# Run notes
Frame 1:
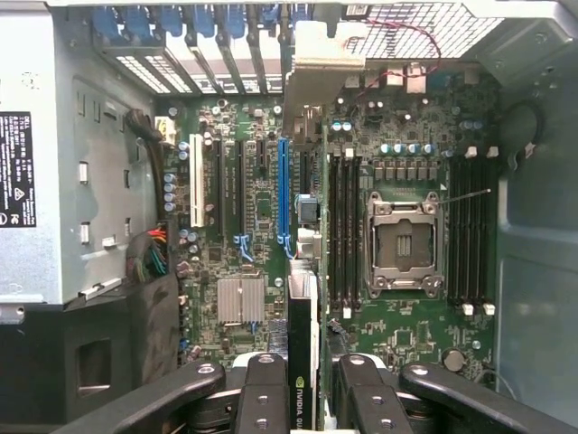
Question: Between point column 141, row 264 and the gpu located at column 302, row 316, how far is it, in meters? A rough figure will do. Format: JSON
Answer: {"answer_m": 0.20}

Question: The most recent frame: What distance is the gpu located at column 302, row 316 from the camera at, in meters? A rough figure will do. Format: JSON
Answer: {"answer_m": 0.12}

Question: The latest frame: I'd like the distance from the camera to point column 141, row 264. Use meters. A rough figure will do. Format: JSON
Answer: {"answer_m": 0.28}

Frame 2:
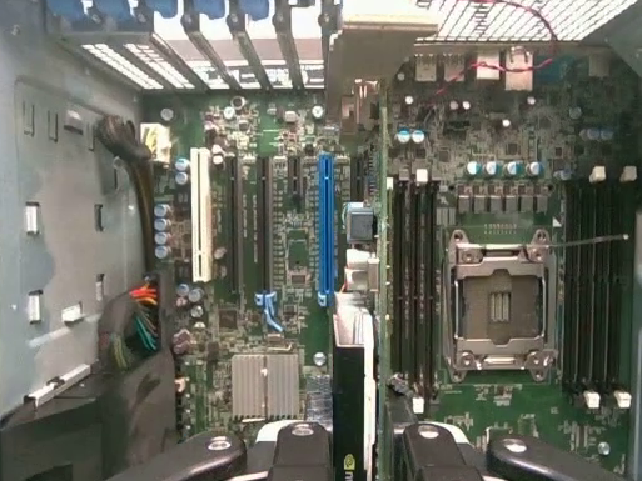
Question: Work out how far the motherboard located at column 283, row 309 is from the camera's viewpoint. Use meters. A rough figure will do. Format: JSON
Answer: {"answer_m": 0.33}

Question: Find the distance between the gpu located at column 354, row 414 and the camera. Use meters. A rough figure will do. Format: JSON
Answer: {"answer_m": 0.12}

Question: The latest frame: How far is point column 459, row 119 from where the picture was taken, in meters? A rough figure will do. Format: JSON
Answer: {"answer_m": 0.32}

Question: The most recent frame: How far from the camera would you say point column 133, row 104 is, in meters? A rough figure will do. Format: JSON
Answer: {"answer_m": 0.32}

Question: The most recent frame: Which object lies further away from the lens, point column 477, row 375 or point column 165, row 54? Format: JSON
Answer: {"answer": "point column 477, row 375"}

